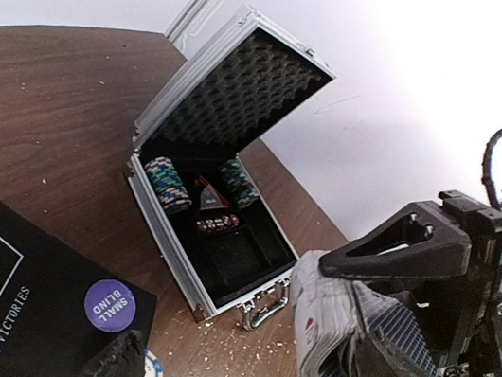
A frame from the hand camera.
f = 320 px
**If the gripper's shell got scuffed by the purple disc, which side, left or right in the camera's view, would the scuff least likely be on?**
right

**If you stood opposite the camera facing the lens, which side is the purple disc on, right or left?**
right

